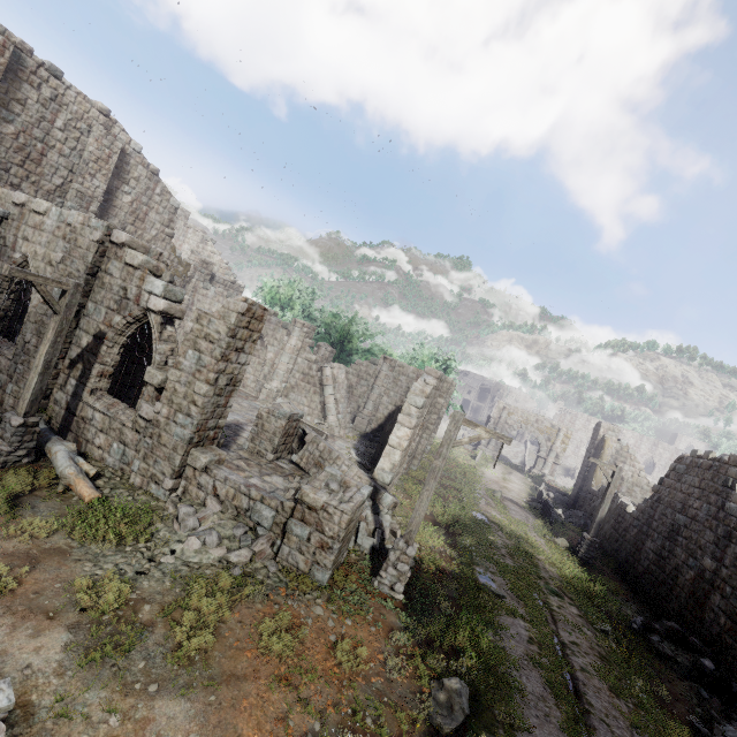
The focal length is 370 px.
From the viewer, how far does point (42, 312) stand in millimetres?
11227

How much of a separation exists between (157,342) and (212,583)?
6681mm

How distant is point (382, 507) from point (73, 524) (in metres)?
8.85

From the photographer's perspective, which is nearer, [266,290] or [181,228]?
[181,228]

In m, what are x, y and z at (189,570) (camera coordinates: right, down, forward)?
(-3.60, 4.06, 7.40)

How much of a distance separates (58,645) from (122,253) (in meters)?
9.91

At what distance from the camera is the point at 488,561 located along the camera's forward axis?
42.6 feet

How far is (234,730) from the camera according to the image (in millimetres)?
4898

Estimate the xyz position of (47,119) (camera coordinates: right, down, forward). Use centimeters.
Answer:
(-1458, -1133, 1675)

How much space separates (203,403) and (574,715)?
10599 millimetres

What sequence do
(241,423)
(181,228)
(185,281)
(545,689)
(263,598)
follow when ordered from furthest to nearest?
1. (181,228)
2. (185,281)
3. (241,423)
4. (545,689)
5. (263,598)

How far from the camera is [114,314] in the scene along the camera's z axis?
11.0 metres

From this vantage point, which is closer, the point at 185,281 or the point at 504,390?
the point at 185,281

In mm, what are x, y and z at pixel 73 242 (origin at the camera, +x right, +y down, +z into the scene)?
(-8967, -3828, 11188)

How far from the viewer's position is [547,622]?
10.6 metres

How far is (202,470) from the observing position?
9.73 metres

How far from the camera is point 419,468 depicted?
75.1 feet

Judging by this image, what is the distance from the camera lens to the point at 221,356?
9586 mm

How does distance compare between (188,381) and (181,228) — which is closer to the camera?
(188,381)

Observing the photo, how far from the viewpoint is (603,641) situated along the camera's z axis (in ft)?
34.9

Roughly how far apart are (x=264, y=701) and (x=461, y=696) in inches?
136

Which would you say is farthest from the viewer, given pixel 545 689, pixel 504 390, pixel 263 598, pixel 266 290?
pixel 504 390

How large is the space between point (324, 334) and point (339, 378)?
11.9 m
